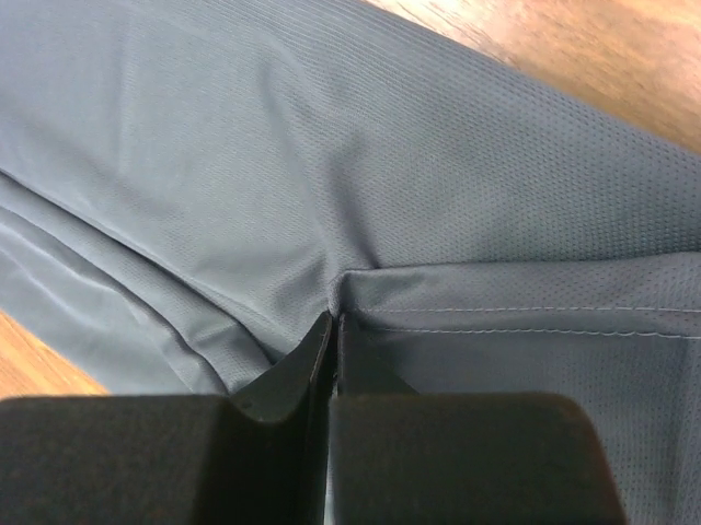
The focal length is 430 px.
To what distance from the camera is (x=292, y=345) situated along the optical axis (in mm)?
164

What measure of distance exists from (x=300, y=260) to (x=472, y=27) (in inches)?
3.38

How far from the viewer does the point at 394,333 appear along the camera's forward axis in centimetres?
14.5

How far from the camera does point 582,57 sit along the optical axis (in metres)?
0.098

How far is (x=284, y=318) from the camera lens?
159 millimetres

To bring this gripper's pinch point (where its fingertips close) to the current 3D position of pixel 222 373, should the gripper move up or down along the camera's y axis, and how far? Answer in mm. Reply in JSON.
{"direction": "down", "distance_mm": 25}

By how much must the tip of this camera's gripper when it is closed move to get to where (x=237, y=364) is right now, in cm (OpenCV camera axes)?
(-4.1, 2.1, 2.4)

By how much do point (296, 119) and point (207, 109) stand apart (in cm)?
3.6

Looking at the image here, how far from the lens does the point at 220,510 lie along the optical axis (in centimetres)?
3.6

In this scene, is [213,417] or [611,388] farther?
[611,388]

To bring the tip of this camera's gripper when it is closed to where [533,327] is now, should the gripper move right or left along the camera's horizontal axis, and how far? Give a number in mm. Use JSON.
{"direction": "right", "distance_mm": 58}

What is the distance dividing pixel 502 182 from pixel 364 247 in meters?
0.045

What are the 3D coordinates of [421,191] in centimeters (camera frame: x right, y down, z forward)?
(1.9, -2.1, 12.3)

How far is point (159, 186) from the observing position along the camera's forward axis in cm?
16.5

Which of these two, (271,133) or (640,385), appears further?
(271,133)

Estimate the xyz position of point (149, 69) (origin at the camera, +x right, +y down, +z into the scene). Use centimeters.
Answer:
(-7.1, -6.8, 14.8)

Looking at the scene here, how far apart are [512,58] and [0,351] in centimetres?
36.7

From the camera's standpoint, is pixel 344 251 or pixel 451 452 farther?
pixel 344 251

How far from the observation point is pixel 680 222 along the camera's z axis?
3.93 inches

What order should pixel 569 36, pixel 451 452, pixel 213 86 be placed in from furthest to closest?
1. pixel 213 86
2. pixel 569 36
3. pixel 451 452

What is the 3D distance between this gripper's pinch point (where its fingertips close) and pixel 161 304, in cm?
8.6

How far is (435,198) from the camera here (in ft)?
0.399

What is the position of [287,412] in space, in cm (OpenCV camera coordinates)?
(-1.0, 2.3, 6.6)

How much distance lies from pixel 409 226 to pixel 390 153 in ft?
0.072

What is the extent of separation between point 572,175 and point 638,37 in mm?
31

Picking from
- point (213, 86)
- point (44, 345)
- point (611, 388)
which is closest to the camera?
point (611, 388)

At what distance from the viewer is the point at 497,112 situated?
4.23 inches
